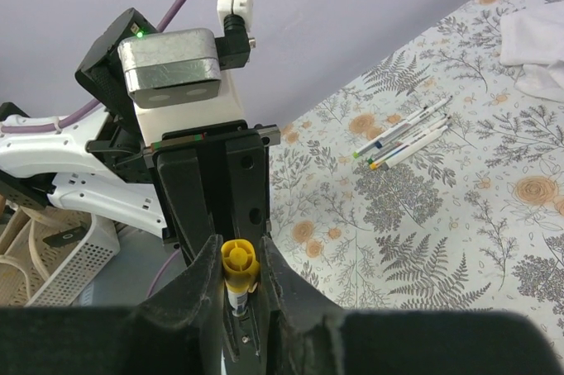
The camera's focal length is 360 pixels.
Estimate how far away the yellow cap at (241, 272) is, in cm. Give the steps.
Physical size ≈ 1.9 cm
Opposite edges: (237, 240), (244, 290)
Size in pixels = √((244 - 237)² + (290 - 240)²) = 50 px
Depth = focal length · physical size / size in pixels = 360 · 1.9 / 50 = 13.7 cm
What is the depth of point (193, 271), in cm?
10.3
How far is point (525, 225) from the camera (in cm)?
40.3
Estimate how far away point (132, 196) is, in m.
0.491
